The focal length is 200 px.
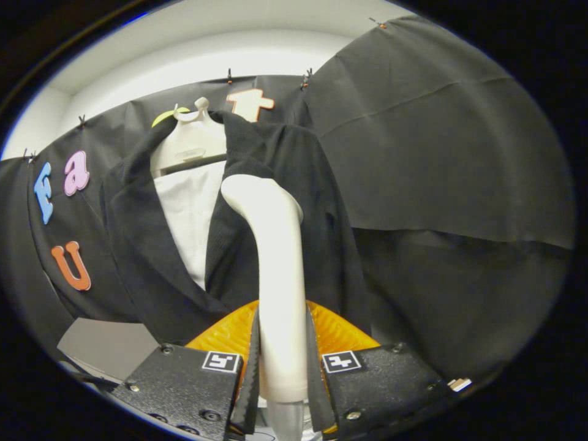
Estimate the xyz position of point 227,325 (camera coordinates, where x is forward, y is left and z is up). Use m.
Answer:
(0.096, 0.039, -0.071)

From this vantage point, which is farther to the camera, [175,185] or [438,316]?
[438,316]

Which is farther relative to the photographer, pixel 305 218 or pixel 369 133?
pixel 369 133

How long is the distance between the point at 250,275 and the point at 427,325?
1.958 ft

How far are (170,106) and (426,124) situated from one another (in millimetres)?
860

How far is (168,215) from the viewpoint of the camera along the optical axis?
0.721 feet

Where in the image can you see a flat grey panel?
(101, 346)

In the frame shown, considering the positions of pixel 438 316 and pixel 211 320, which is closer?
pixel 211 320

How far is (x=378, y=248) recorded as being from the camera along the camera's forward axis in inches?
22.49

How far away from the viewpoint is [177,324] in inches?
8.68

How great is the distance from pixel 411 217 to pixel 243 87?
85.2cm

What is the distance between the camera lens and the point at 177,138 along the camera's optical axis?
23.1 centimetres

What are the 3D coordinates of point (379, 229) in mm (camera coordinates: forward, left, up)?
(547, -254, -31)

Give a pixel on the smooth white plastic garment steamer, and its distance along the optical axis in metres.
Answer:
(275, 269), 0.121 metres

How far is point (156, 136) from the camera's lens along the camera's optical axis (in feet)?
0.723

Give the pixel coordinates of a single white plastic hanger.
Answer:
(192, 137)

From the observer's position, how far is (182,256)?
0.221 metres

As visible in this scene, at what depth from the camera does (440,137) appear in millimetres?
316

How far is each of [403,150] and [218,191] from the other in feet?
1.481

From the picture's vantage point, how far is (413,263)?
1.498 ft
